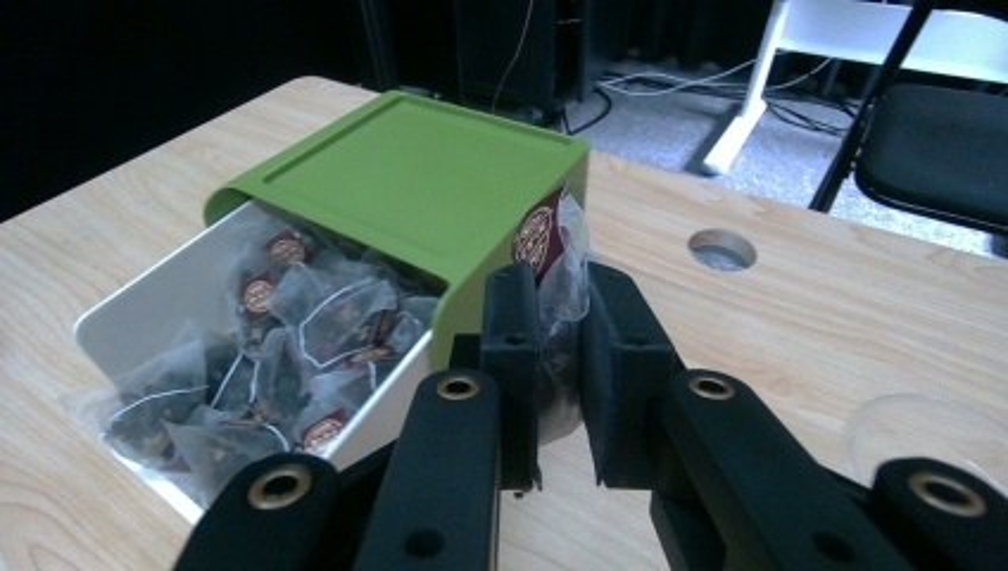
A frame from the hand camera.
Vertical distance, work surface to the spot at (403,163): 12.4 centimeters
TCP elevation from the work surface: 17.9 centimeters
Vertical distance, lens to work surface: 26.3 centimeters
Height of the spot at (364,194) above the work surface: 12.5 centimeters
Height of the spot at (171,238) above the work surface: 0.0 centimeters
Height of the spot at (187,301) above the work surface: 9.2 centimeters
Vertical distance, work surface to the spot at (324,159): 12.5 centimeters
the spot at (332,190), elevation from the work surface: 12.5 centimeters
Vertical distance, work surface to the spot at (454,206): 12.5 centimeters
